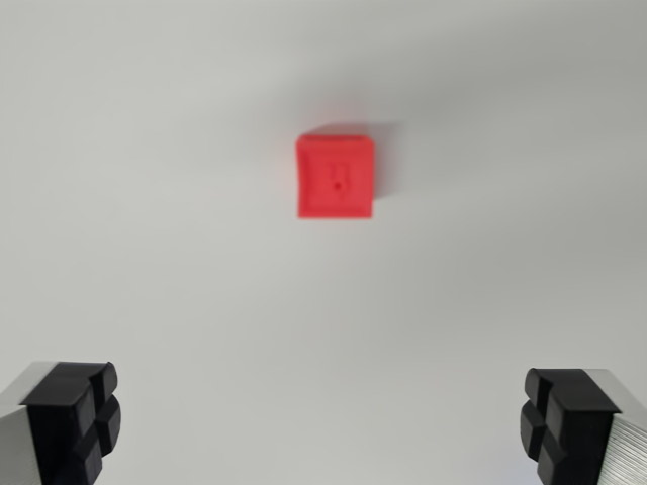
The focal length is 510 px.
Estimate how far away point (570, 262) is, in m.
0.425
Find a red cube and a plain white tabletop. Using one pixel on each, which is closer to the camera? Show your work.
Red cube: pixel (337, 177), depth ≈ 35.9 cm
Plain white tabletop: pixel (152, 202), depth ≈ 41.7 cm
Compare the depths: 35.9 < 41.7
Closer to the camera: red cube
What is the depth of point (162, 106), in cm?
39.5
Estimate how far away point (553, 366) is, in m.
0.453
